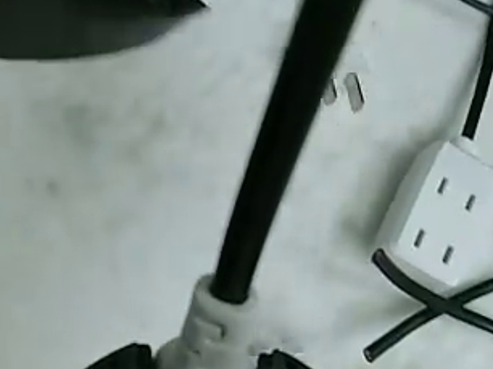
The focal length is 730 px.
- Would a 20 mm slot accommodate the plug at column 437, row 226 widthwise?
- no
- Give me the depth of the plug at column 437, row 226.
- roughly 260 mm
